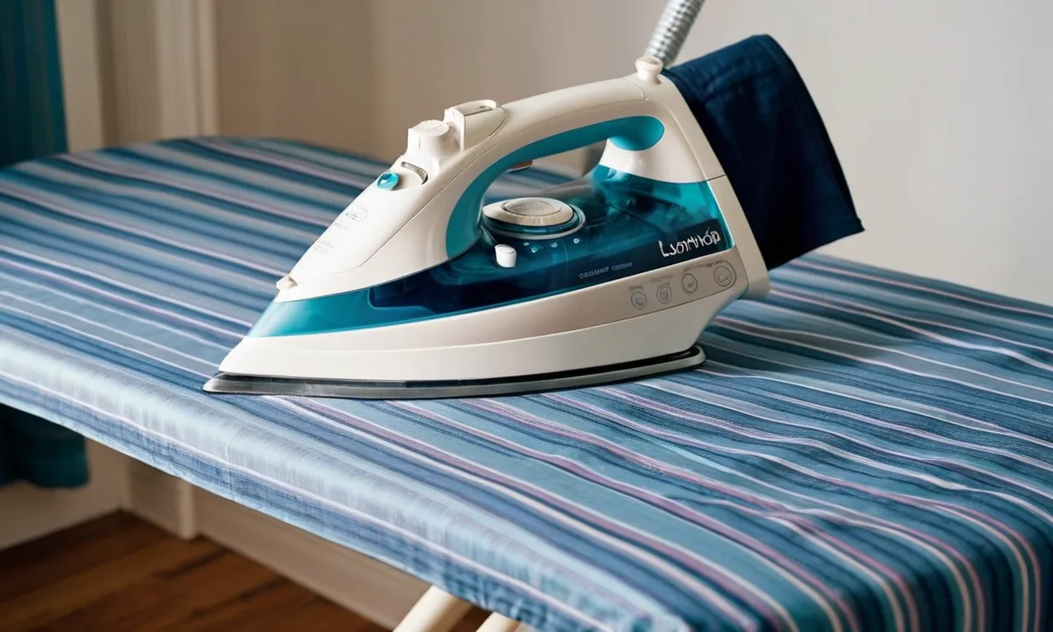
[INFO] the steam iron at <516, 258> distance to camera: 37 inches
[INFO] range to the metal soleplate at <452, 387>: 36 inches
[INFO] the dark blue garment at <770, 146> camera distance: 39 inches
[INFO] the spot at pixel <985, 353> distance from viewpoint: 40 inches
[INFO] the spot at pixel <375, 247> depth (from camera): 35 inches
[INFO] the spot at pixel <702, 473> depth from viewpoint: 33 inches
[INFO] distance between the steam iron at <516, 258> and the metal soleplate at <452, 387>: 3 inches
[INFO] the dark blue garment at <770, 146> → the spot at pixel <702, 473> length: 9 inches
